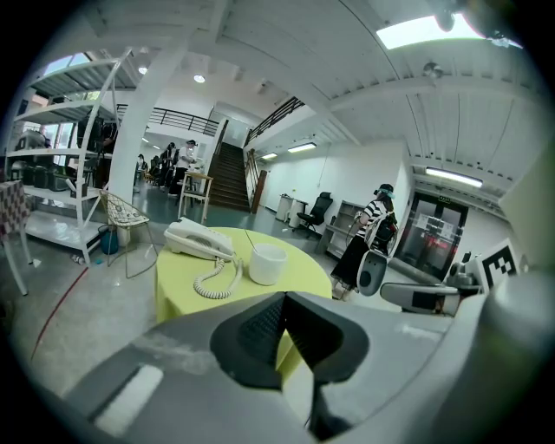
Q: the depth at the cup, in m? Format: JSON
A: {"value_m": 0.30}
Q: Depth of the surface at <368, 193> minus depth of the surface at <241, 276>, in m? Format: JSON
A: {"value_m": 1.89}
